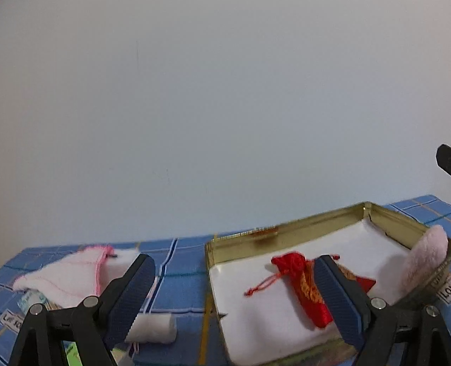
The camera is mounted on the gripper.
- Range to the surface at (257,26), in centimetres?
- Approximately 33.1 centimetres.
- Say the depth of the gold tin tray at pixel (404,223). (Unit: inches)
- About 11.0 inches.
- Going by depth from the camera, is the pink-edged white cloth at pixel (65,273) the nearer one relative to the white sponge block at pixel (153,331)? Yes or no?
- no
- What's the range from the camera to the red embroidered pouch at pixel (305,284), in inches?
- It's 8.9 inches away.
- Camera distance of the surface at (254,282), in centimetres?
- I'd estimate 29.1 centimetres.
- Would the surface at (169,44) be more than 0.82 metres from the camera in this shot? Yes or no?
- no
